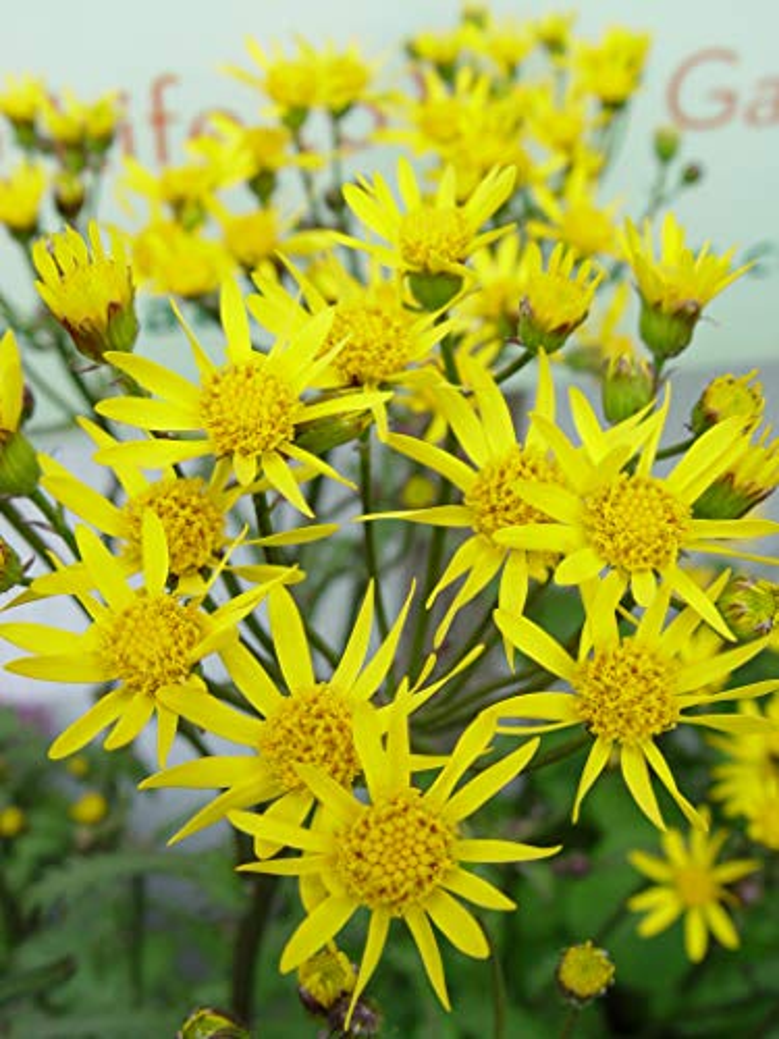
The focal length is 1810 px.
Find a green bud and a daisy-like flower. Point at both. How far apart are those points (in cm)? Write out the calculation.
Green bud: at (626, 387), depth ≈ 14.2 cm
Daisy-like flower: at (287, 720), depth ≈ 12.7 cm
Gap across the image ≈ 3.6 cm
Depth gap = 14.2 - 12.7 = 1.5 cm
Total distance = sqrt(gap across the image^2 + depth gap^2) = sqrt(3.6^2 + 1.5^2) = 3.9 cm
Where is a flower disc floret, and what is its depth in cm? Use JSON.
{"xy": [395, 853], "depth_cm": 12.2}
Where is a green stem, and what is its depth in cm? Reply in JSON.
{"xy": [370, 530], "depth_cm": 13.8}
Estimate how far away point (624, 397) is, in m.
0.142
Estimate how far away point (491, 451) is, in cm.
13.6
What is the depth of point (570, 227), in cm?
18.8
